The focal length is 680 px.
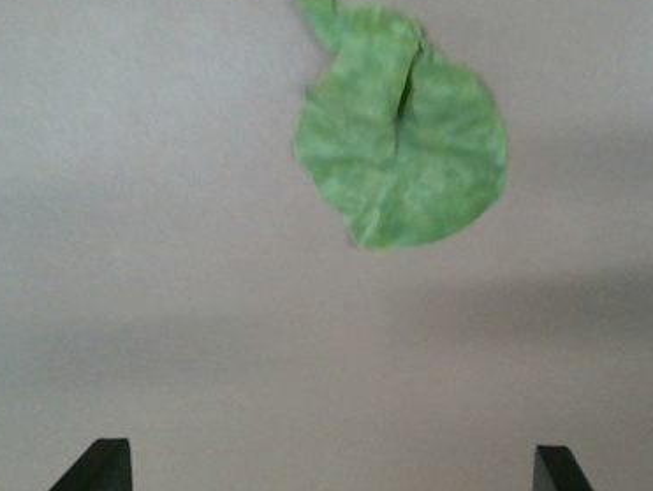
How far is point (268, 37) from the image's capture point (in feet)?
1.17

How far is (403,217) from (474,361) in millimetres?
90

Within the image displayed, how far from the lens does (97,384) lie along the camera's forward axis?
41.1cm

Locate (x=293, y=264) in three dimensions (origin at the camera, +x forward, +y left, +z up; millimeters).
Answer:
(380, 18, -10)

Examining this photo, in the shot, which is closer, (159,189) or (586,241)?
(586,241)

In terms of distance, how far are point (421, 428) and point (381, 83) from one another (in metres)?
0.19

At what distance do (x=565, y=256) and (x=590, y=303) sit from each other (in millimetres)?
30

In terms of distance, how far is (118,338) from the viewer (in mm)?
403

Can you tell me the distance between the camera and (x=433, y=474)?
39.3 cm

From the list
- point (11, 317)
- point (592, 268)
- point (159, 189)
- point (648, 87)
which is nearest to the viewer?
point (648, 87)

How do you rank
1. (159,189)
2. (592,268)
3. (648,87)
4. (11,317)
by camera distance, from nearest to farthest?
(648,87) < (592,268) < (159,189) < (11,317)

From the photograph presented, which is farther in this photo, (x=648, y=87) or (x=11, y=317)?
(x=11, y=317)

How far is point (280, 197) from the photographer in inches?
14.70

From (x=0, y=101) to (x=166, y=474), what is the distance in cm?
23.3

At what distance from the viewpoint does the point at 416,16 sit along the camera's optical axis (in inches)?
13.54

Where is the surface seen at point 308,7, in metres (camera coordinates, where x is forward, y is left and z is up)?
(0.348, 0.009, 0.122)

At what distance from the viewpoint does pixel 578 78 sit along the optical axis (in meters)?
0.34

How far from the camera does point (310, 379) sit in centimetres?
39.2

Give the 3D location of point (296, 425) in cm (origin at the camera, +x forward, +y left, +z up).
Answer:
(39.9, 1.6, -10.3)

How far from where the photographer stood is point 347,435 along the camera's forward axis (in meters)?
0.40

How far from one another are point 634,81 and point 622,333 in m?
0.13

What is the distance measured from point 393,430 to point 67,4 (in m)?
0.29

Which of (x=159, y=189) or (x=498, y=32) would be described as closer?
(x=498, y=32)
